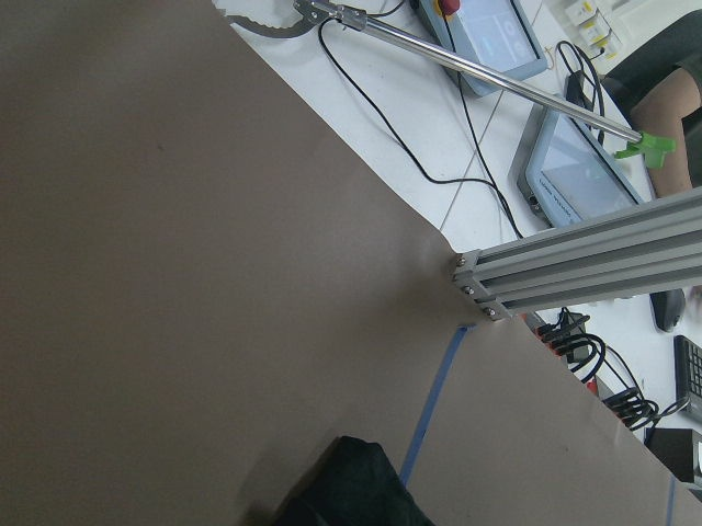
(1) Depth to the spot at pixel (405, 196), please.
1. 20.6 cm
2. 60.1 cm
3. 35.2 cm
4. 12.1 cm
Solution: 2
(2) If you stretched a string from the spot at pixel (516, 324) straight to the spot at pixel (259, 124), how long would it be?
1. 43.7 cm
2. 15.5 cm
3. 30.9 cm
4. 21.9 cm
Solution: 3
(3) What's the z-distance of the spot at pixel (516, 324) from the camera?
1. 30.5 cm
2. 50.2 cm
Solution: 2
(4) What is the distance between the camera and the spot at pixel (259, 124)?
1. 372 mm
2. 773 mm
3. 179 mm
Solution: 1
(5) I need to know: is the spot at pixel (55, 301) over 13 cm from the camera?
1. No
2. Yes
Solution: 2
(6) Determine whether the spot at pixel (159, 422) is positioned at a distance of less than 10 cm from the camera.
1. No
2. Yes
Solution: 1
